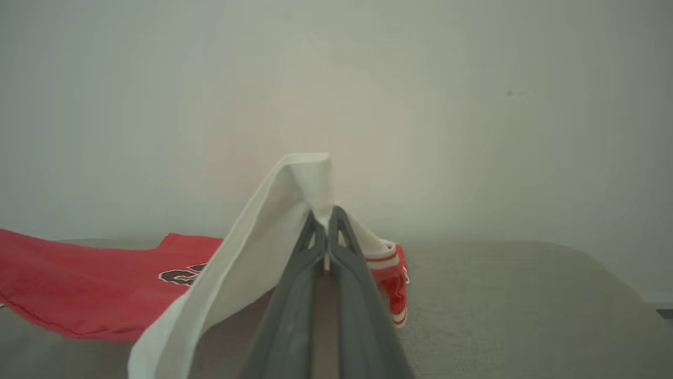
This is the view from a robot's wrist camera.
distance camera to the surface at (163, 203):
24 inches
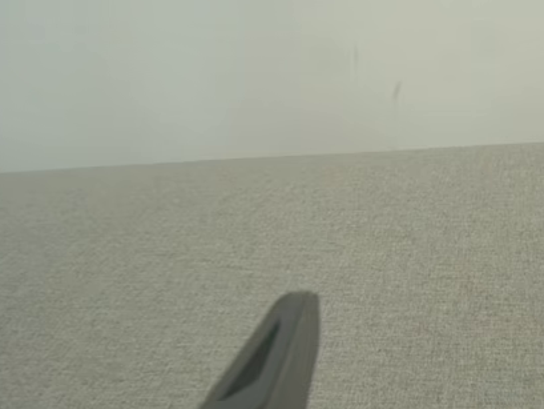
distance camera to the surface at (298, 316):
4 inches
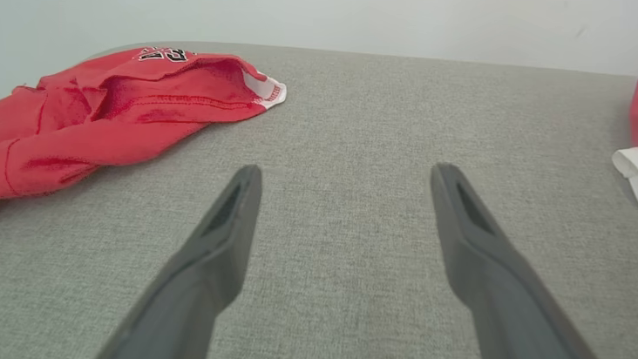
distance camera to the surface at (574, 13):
22 inches
